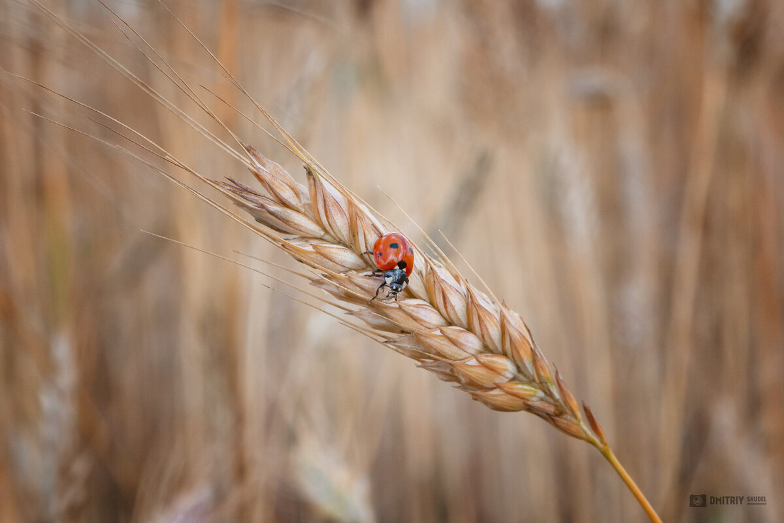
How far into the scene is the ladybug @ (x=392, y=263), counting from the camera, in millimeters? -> about 60 mm
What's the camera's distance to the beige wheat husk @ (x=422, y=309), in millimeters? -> about 54 mm
